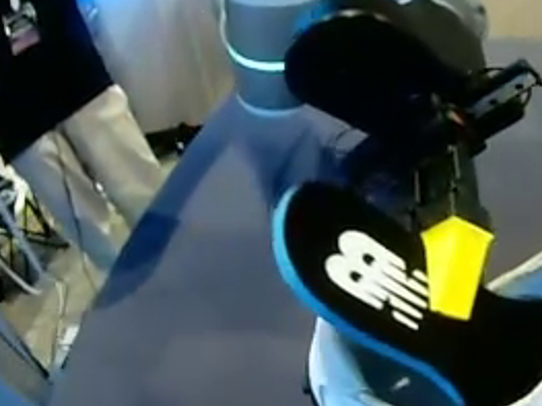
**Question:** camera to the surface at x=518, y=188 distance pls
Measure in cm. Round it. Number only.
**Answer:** 38

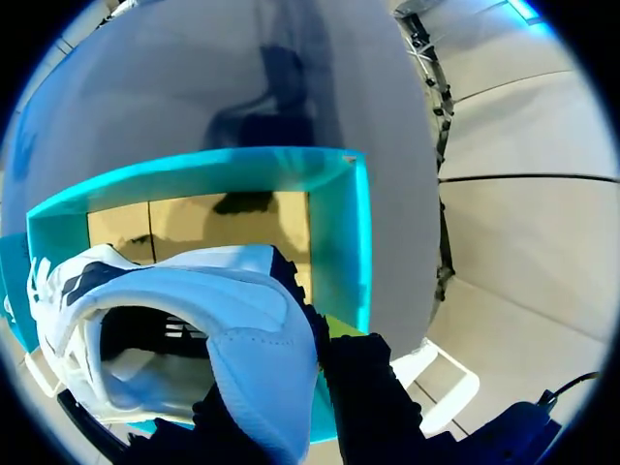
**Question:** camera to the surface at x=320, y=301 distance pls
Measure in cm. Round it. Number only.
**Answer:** 24

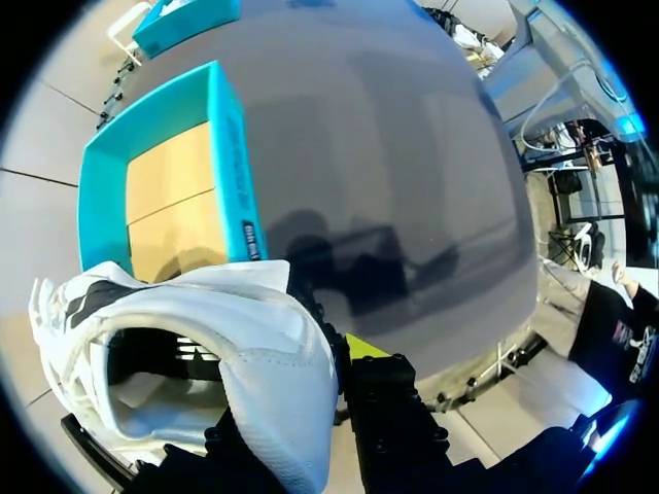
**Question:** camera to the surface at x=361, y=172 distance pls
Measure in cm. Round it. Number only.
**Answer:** 34

